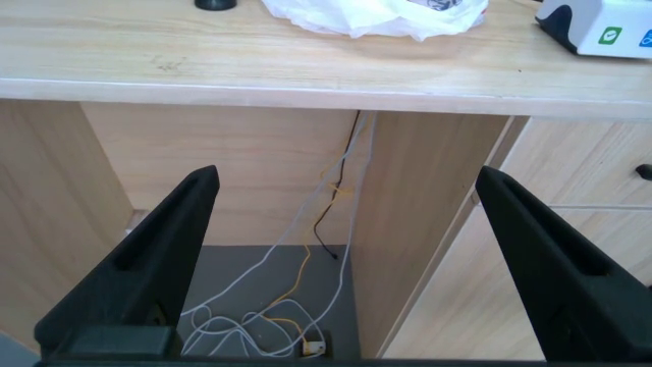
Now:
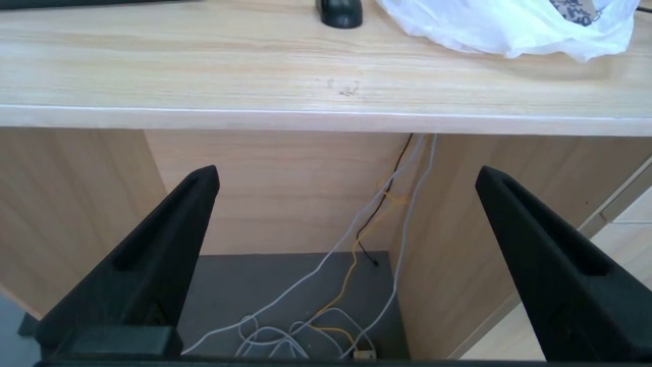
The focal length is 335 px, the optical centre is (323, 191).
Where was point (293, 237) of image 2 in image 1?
[251, 228]
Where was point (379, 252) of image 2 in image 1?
[338, 245]
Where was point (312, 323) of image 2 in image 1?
[264, 314]
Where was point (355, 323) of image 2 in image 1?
[307, 314]
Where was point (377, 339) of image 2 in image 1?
[328, 331]
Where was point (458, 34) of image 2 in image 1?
[309, 15]
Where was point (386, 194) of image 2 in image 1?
[335, 187]
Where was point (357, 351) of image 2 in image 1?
[305, 341]
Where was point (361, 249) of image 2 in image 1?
[319, 242]
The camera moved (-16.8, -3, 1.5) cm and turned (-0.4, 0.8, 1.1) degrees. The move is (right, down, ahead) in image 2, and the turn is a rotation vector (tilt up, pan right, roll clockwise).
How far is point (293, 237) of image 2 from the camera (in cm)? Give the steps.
In image 1: (251, 228)
Lens distortion: small
With the camera's turn undone = (251, 228) rotated by (0.4, -0.8, -1.1) degrees = (247, 227)
Parallax in x = 247 - 293 = -46 px
Pixels from centre = 247 - 323 = -76 px
Depth = (focal length * move right - pixels from centre * move ahead) / parallax = (335 * (-16.8) - (-76) * 1.5) / (-46) = (-5628 - (-114)) / (-46) = -5514 / (-46) = 119.9 cm
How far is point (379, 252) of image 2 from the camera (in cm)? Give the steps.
In image 1: (338, 245)
Lens distortion: small
With the camera's turn undone = (338, 245) rotated by (0.4, -0.8, -1.1) degrees = (334, 242)
Parallax in x = 334 - 379 = -45 px
Pixels from centre = 334 - 323 = 11 px
Depth = (focal length * move right - pixels from centre * move ahead) / parallax = (335 * (-16.8) - 11 * 1.5) / (-45) = (-5628 - 16.5) / (-45) = -5644.5 / (-45) = 125.4 cm
